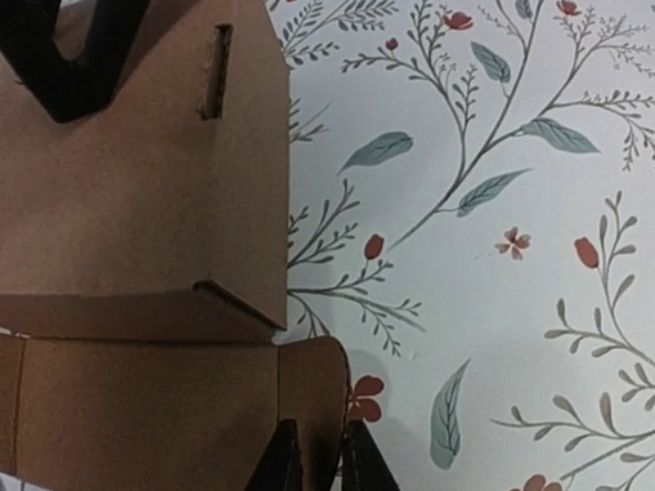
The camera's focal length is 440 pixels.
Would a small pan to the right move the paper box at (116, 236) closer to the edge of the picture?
yes
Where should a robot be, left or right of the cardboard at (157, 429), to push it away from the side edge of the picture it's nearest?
left
